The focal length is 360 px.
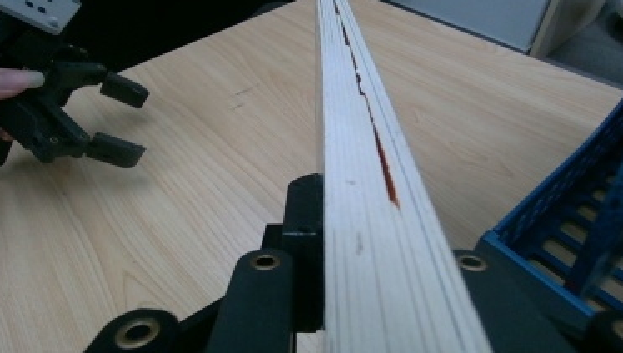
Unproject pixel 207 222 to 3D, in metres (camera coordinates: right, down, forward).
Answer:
(-0.083, 0.036, 0.286)

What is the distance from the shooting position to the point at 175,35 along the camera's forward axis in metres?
1.468

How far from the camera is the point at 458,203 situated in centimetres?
28.4

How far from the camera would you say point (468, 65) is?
414 mm

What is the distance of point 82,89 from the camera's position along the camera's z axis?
430 millimetres

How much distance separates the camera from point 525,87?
14.98 inches

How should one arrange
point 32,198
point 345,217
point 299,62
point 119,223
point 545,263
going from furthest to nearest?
point 299,62
point 32,198
point 119,223
point 545,263
point 345,217

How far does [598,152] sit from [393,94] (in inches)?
7.51

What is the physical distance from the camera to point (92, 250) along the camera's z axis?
273 millimetres

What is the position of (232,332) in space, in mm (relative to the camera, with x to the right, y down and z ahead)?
(-13, 25, 58)

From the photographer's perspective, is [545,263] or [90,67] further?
[90,67]

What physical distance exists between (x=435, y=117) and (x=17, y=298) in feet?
1.223

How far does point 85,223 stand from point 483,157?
34.0cm

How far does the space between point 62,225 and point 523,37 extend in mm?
1600

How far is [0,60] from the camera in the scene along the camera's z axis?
25.6cm

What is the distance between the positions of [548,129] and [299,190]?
0.329m

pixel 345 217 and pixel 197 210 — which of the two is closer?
pixel 345 217

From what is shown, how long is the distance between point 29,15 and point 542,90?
45.2cm

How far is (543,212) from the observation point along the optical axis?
9.90 inches

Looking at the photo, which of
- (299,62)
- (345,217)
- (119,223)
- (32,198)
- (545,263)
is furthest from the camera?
(299,62)

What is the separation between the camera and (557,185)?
205 millimetres

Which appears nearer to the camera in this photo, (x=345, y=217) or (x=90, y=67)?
(x=345, y=217)

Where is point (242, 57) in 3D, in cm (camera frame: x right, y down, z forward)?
(-8.7, -15.0, 45.7)
